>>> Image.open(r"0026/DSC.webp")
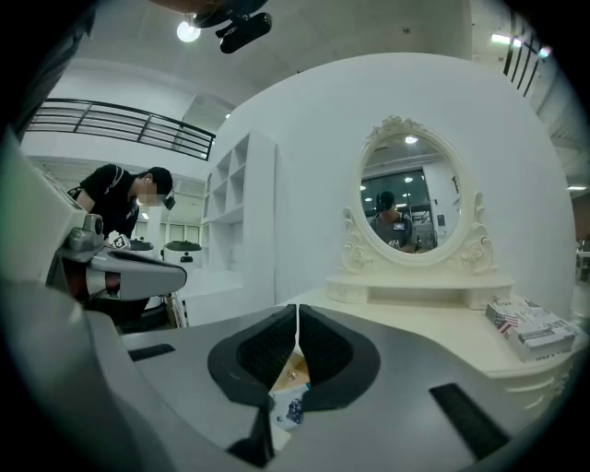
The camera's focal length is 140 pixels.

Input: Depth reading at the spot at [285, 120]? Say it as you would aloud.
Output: one hundred two centimetres
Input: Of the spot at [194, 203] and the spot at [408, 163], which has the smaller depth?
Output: the spot at [408, 163]
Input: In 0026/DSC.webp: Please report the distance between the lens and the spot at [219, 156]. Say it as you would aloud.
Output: one hundred ninety-seven centimetres
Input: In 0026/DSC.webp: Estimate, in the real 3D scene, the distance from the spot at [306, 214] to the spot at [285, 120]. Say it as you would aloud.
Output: ninety-three centimetres
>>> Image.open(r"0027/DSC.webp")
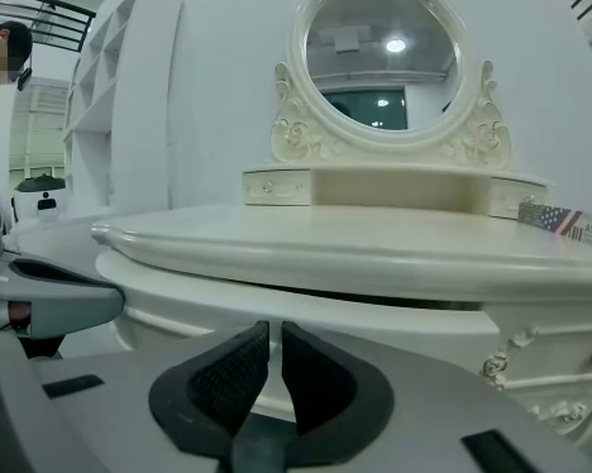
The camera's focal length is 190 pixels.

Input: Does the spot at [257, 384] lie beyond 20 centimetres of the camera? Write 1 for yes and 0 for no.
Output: 0
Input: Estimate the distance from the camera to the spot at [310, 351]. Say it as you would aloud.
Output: eight centimetres
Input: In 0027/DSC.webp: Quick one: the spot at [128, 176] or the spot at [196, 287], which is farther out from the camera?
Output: the spot at [128, 176]
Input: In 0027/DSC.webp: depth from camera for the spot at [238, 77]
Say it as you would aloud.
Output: fifty-one centimetres
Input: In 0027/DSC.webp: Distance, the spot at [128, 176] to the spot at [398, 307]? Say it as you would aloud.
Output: eighty-two centimetres
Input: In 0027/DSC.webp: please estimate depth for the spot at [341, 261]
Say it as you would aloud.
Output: eleven centimetres
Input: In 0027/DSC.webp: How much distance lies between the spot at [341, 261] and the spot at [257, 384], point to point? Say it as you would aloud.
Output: eight centimetres
